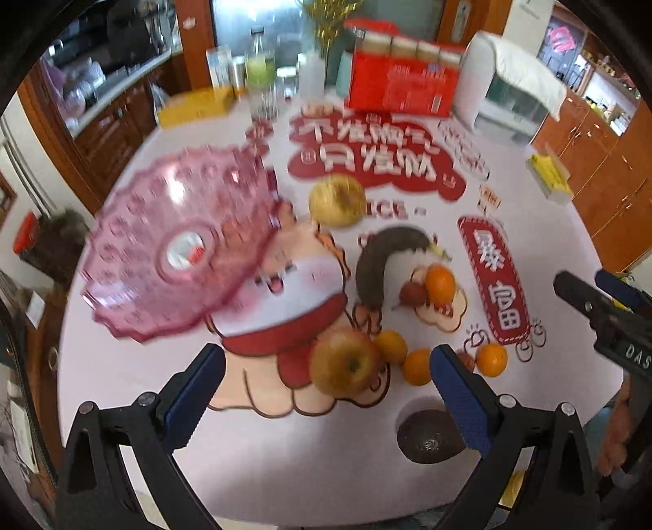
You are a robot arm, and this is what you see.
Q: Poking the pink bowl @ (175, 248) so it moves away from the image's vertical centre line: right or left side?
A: right
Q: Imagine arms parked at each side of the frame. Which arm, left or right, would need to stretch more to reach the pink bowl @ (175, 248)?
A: right
